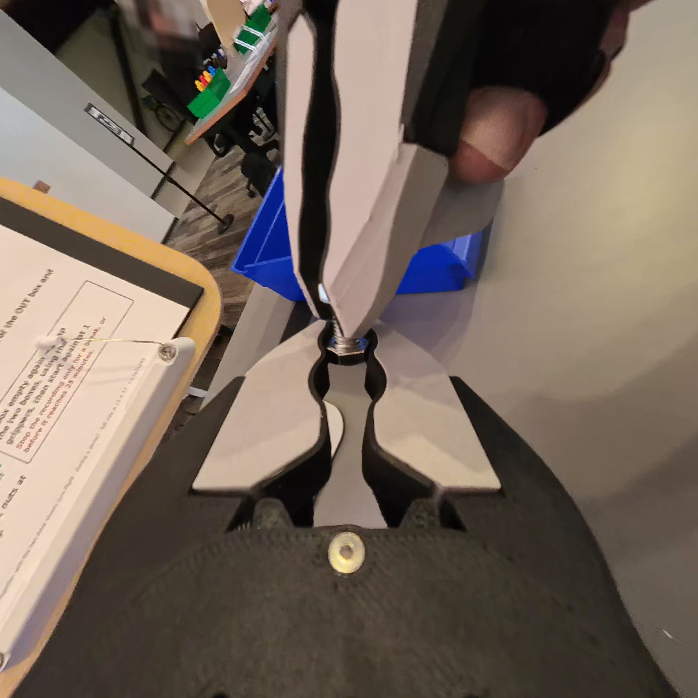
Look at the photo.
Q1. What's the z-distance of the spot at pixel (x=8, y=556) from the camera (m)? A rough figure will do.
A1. Approximately 0.18 meters.

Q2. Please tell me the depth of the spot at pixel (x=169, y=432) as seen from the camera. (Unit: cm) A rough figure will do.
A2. The camera is 183 centimeters from the spot at pixel (x=169, y=432).

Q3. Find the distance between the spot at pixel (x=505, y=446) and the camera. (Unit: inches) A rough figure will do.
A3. 3 inches from the camera.

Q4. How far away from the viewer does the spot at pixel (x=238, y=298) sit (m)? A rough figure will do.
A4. Roughly 2.18 meters.

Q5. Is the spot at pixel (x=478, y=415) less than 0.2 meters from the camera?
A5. Yes

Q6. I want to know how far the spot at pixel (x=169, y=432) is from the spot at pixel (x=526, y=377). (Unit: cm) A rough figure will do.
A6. About 210 centimeters.

